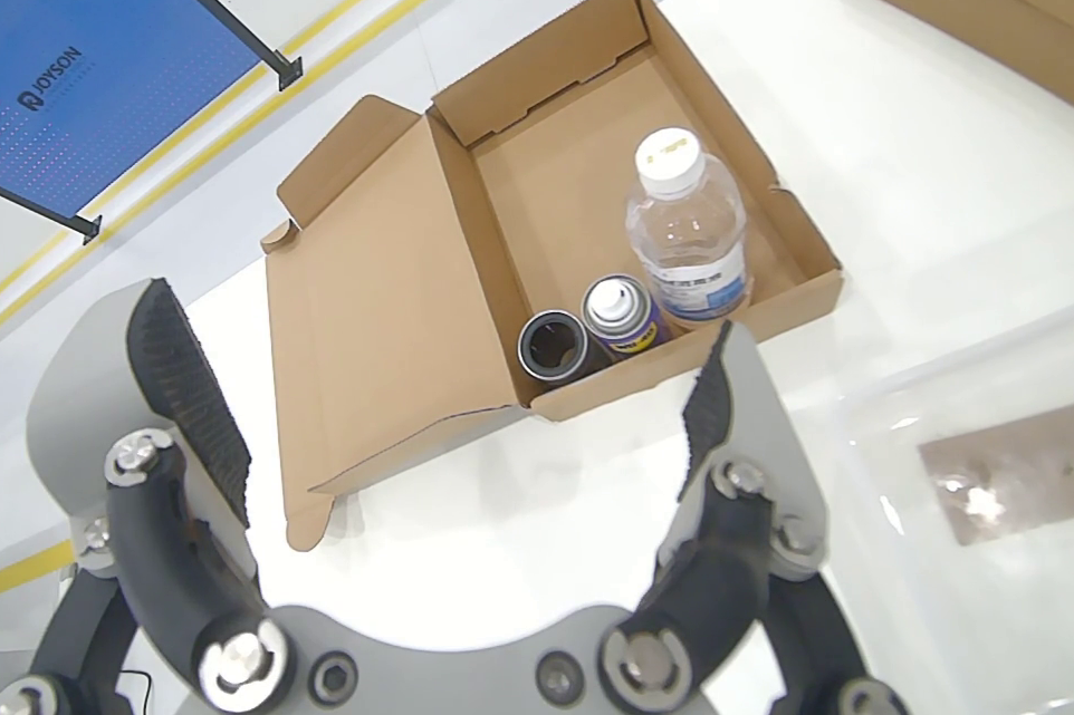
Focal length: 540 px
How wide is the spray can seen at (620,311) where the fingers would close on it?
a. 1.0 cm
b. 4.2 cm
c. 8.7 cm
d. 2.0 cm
b
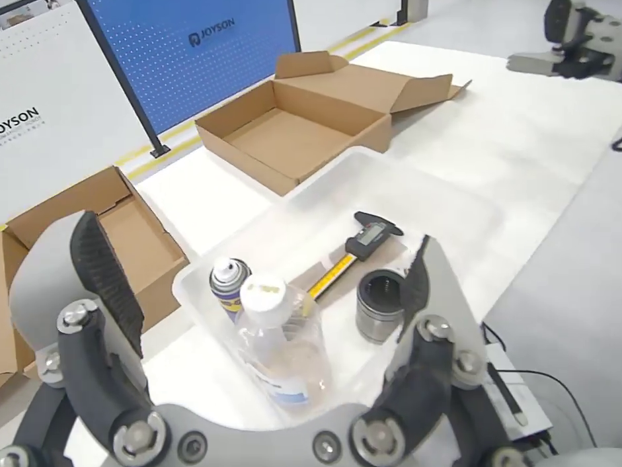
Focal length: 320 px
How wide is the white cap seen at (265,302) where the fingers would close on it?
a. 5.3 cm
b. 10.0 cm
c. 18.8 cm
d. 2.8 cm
d
